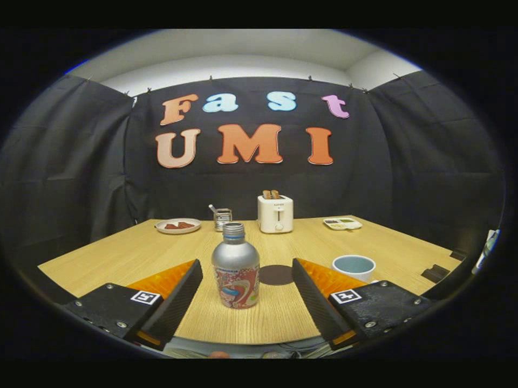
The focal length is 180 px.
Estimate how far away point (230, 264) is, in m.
0.216
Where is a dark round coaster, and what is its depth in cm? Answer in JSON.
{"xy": [277, 274], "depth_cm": 34.0}
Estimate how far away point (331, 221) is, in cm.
75.1
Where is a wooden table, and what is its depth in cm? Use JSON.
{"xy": [135, 254], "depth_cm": 43.7}
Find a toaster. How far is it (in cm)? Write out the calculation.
Pixel: (275, 214)
Edge pixels: (257, 214), (293, 214)
Size in the image = 293 − 257 = 36 px
Actual size ≈ 13.3 cm
Depth = focal length × actual size / size in the image = 180 × 13.3 / 36 = 66.5 cm
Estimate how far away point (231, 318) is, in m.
0.204
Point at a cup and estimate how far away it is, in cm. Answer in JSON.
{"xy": [354, 266], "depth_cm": 23.9}
